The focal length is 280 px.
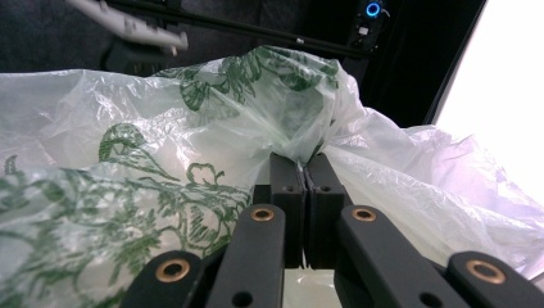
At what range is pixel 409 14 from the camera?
131.3cm

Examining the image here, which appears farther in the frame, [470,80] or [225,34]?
[470,80]

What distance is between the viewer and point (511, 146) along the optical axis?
1.368 metres

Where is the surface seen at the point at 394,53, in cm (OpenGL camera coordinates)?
(61.1, 49.9, -137.9)

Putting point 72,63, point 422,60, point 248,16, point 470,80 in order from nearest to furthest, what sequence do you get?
point 72,63 → point 248,16 → point 422,60 → point 470,80

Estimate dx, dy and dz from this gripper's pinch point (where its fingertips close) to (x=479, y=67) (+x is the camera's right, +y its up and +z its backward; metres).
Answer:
(1.077, 0.458, -1.335)

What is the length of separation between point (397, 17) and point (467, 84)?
56.7 cm

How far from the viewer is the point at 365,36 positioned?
1342 millimetres

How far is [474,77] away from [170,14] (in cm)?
151.6

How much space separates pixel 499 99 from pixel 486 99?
54 mm

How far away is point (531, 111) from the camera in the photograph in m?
1.291

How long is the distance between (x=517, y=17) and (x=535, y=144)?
0.578 metres

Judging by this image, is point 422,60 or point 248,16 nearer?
point 248,16

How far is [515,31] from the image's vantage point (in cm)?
123.6

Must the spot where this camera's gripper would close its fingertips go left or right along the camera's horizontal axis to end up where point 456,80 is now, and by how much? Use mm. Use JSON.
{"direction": "right", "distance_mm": 1020}

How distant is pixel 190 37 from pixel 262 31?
0.278 meters

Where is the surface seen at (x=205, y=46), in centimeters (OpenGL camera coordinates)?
(-26.0, 42.3, -110.3)

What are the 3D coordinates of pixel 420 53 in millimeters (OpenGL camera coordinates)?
(704, 475, -1312)

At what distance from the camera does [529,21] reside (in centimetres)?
114.9

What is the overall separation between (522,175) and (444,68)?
66.0cm

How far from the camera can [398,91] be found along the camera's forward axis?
1.409m

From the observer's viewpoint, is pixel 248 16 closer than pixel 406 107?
Yes

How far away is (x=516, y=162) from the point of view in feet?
4.452

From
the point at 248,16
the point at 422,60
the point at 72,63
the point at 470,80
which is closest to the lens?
the point at 72,63

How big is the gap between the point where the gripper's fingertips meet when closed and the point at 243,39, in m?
1.151

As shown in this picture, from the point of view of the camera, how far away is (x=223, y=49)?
3.730 feet
